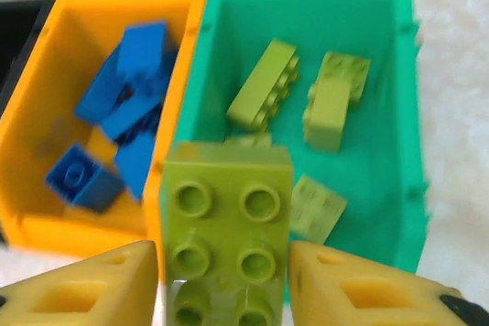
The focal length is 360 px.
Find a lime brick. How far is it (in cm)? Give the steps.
Position in the image: (254, 105)
Edge pixels: (242, 127), (292, 45)
Size in the image = sqrt((292 - 242)^2 + (127 - 45)^2) = 96 px
True size: about 6.6 cm
Distance = focal length * true size / size in the image = 360 * 6.6 / 96 = 24.8 cm
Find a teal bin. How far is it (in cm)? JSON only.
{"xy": [358, 18], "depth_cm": 21.5}
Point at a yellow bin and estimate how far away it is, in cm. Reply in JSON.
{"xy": [38, 125], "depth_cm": 24.9}
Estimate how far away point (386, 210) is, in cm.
18.2
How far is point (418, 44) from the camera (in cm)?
18.6
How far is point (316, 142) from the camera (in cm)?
23.7
